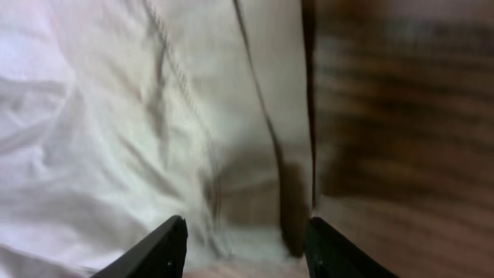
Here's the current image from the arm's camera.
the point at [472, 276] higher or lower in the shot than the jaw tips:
lower
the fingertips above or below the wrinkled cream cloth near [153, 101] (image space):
below
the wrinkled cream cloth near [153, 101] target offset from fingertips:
0.04 meters left / 0.04 meters up / 0.04 meters forward
